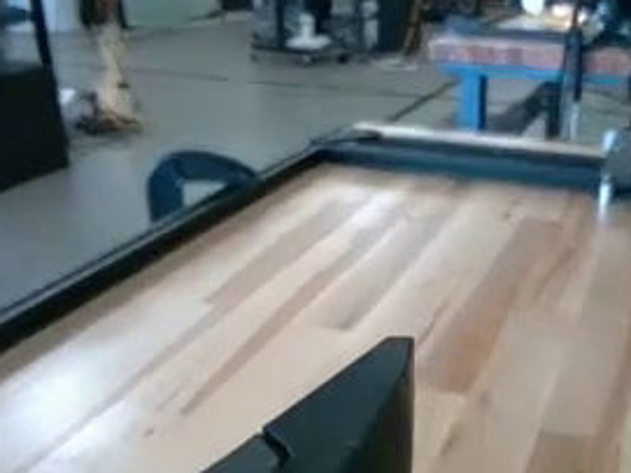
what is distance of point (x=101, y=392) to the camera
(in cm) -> 45.1 cm
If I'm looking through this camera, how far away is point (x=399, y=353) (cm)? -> 9.9 cm
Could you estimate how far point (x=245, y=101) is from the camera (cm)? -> 443.8 cm
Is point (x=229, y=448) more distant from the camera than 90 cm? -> No
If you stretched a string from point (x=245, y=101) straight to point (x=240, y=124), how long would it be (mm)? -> 454 mm
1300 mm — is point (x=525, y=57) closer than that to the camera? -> No
